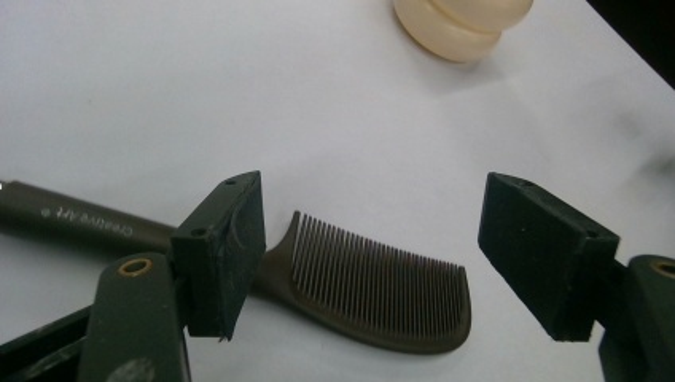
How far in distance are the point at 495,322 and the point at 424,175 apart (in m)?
0.095

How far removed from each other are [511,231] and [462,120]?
7.65 inches

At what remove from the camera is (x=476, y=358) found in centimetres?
17.8

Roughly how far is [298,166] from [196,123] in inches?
2.25

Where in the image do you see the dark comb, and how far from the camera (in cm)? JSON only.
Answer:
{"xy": [374, 293], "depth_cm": 16.9}

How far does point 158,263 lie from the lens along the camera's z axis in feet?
0.225

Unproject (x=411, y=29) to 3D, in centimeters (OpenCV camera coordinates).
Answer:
(6.0, -13.1, 27.9)

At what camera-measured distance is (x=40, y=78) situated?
6.20 inches

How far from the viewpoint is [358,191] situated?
0.650ft

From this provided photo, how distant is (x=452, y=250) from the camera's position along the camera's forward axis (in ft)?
0.672

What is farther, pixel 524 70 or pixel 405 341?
pixel 524 70

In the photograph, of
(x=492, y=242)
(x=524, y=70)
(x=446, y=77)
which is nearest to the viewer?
(x=492, y=242)

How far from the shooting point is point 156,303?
0.057m

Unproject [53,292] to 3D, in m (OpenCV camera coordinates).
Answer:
(-0.104, 0.037, 0.125)

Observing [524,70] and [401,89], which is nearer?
[401,89]

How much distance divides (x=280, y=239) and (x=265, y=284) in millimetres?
27

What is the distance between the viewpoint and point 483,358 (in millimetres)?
180

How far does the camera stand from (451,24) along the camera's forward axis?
0.863 ft
